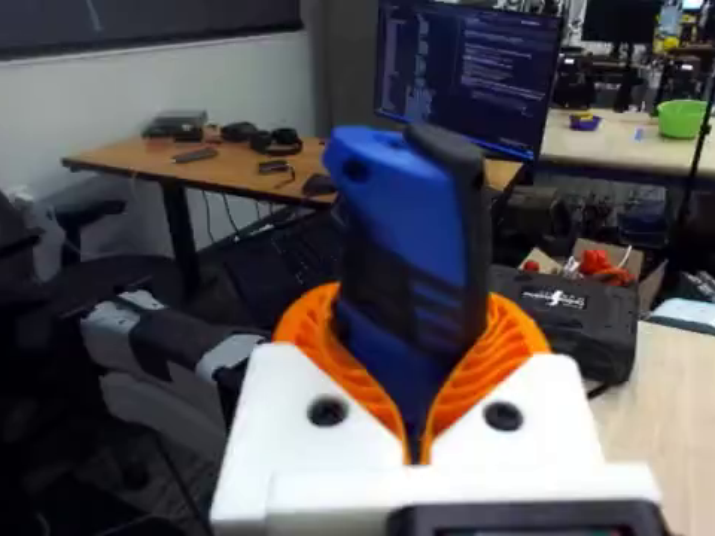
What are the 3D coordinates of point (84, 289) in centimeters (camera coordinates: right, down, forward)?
(-80.9, 6.4, 168.3)

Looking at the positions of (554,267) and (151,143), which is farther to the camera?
(151,143)

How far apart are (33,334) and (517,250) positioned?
1.94 m

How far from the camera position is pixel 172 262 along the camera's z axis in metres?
1.86

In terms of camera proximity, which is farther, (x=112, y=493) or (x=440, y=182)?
(x=112, y=493)

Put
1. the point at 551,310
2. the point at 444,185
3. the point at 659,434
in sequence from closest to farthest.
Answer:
the point at 444,185
the point at 659,434
the point at 551,310

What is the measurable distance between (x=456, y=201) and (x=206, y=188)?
1.72 metres

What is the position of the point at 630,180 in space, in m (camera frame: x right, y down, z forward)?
(0.985, -0.315, 1.895)

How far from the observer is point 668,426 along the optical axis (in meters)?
0.60

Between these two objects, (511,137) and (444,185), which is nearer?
(444,185)

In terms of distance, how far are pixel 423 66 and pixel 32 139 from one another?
4.846ft

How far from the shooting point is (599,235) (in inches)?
101.21

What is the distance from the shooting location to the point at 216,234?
3029mm

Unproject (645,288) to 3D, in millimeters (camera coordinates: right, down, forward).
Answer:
(547, 38, 998)

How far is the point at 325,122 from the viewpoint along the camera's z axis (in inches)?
144.60

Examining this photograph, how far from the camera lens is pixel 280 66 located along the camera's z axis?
127.09 inches

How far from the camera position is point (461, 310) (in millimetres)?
161

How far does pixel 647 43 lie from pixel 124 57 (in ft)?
13.15

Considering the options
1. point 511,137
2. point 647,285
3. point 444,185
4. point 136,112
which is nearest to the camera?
point 444,185

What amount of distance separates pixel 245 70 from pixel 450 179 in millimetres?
3089

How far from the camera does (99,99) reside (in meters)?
2.29

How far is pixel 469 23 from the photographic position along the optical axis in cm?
140.6

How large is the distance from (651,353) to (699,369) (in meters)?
0.06
